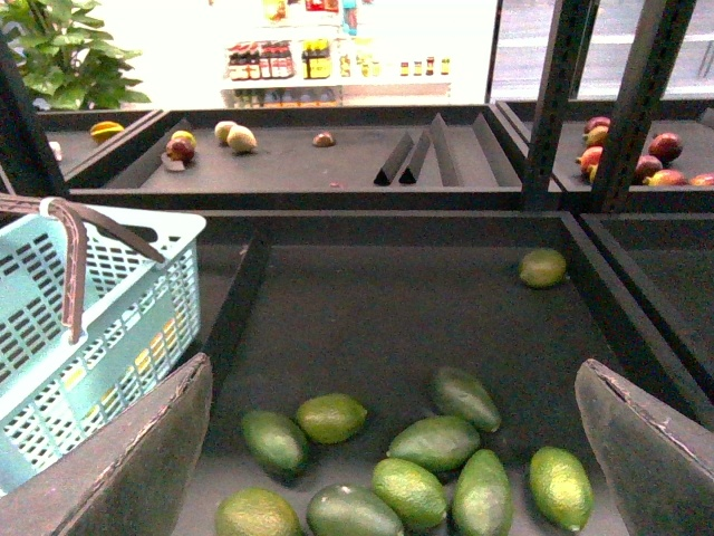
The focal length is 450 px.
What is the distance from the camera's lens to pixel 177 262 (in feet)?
1.924

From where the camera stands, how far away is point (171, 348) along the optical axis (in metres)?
0.615

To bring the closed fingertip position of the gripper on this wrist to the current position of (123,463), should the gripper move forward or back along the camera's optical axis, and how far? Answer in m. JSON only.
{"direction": "back", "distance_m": 0.033}

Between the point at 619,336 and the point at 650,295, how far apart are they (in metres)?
0.079

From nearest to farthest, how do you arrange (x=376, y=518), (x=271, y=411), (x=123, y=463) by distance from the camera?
(x=123, y=463) → (x=376, y=518) → (x=271, y=411)

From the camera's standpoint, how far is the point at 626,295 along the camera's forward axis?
66.6 cm

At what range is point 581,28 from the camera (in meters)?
0.728

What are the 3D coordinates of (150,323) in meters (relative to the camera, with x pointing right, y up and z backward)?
(-0.257, -0.062, -0.549)

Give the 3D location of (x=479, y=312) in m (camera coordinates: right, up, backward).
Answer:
(0.206, -0.065, -0.752)

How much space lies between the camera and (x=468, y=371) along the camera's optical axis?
0.633m

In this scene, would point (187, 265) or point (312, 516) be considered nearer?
point (312, 516)

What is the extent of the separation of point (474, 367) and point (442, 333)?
0.087m

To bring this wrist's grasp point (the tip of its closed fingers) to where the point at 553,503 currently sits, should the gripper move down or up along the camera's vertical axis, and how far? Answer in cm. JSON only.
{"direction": "down", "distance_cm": 20.0}

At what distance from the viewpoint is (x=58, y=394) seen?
0.438m

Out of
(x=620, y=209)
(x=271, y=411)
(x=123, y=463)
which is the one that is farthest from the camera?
(x=620, y=209)

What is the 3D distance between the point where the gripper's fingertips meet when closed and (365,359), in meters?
0.572

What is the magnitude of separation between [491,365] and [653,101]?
542mm

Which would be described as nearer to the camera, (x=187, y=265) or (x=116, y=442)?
(x=116, y=442)

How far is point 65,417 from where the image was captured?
0.432 metres

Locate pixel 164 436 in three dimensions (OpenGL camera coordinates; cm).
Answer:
(-3.4, -2.9, -7.8)

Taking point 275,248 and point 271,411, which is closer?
point 271,411

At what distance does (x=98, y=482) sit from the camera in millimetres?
63

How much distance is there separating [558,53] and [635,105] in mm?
160

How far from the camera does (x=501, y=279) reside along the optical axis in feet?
2.707

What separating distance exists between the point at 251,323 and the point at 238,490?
0.300 m

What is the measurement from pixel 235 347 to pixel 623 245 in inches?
29.61

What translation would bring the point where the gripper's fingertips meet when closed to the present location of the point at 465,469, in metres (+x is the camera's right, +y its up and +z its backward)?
(0.106, -0.183, -0.363)
